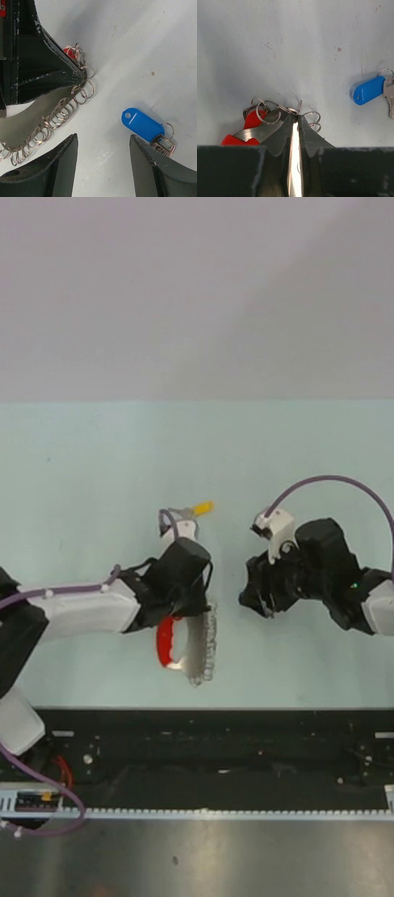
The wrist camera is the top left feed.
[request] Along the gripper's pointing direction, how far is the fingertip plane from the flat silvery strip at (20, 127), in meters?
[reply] The flat silvery strip at (20, 127): 0.063 meters.
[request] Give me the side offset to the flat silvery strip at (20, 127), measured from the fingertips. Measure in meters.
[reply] Around 0.108 meters to the left.
